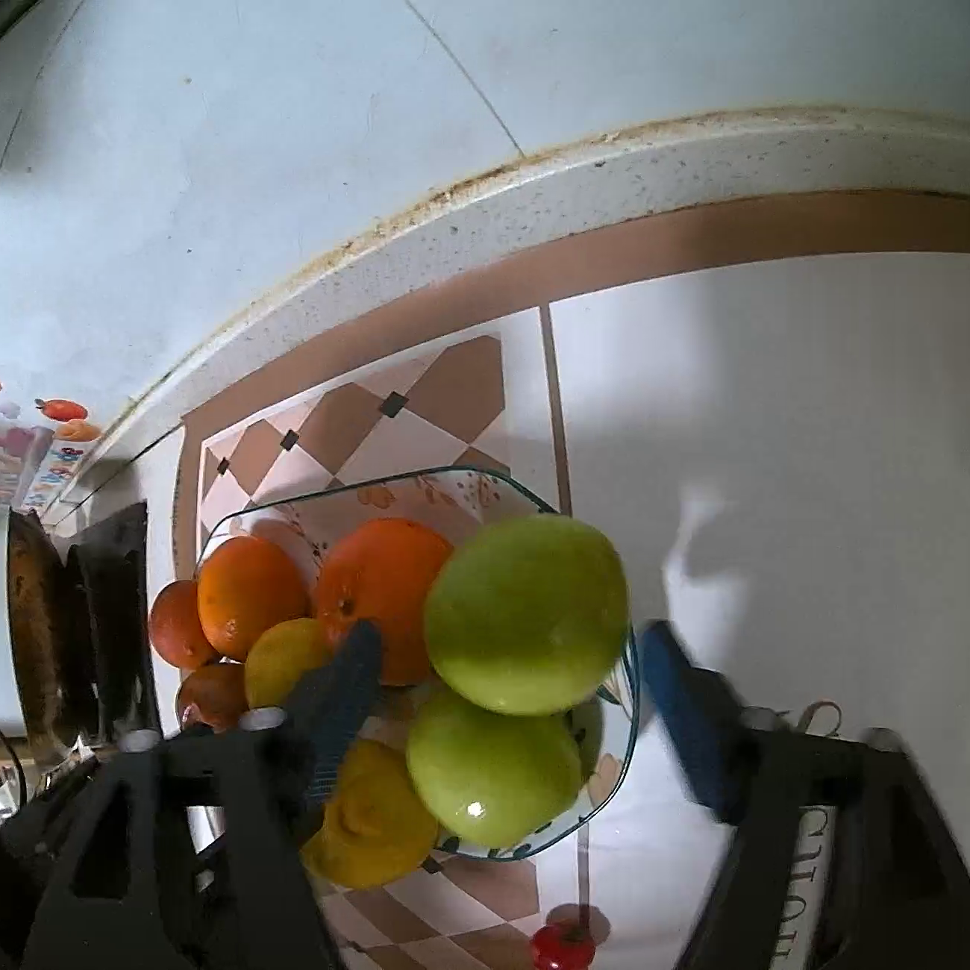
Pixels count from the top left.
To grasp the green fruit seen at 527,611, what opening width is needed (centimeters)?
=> 5.2 cm.
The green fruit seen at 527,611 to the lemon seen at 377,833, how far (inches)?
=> 3.9 in.
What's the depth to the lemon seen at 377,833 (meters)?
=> 0.119 m.
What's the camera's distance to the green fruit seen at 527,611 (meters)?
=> 0.102 m.
